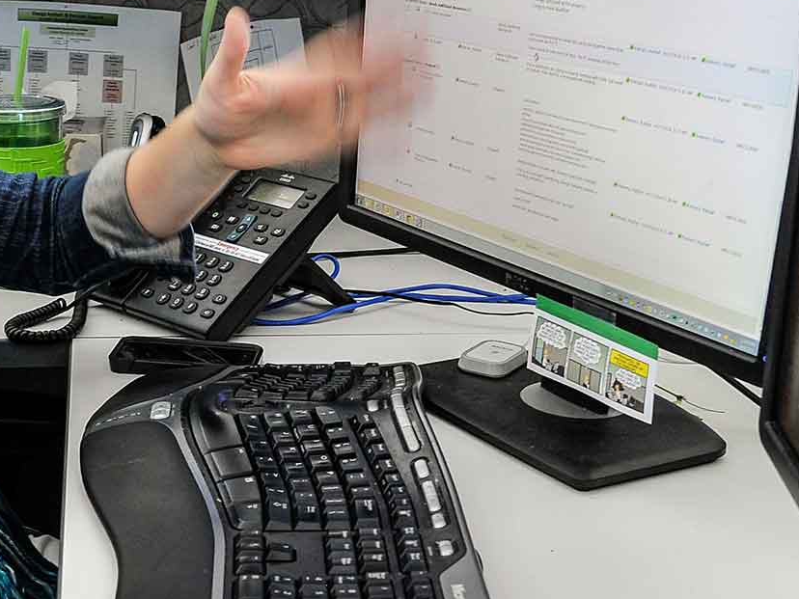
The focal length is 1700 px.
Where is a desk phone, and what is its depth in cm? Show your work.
Location: (236, 256)
Edges: (133, 315), (336, 189)
Span in the image = √((336 - 133)² + (315 - 189)²) = 239 px
Real span ≈ 19.2 cm
Distance = focal length · real span / span in the image = 1700 · 19.2 / 239 = 136.6 cm
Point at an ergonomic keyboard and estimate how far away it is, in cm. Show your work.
Location: (285, 517)
Edges: (83, 443), (487, 592)
Span in the image = √((487 - 83)² + (592 - 443)²) = 431 px
Real span ≈ 25.0 cm
Distance = focal length · real span / span in the image = 1700 · 25.0 / 431 = 98.6 cm
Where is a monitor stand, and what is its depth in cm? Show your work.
Location: (569, 427)
Edges: (422, 390), (719, 458)
Span in the image = √((719 - 422)² + (458 - 390)²) = 305 px
Real span ≈ 20.2 cm
Distance = focal length · real span / span in the image = 1700 · 20.2 / 305 = 112.6 cm
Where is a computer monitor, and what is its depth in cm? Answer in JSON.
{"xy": [589, 119], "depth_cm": 108.9}
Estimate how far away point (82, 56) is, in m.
1.724
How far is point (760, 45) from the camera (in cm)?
98.4
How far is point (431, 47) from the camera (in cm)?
119.5
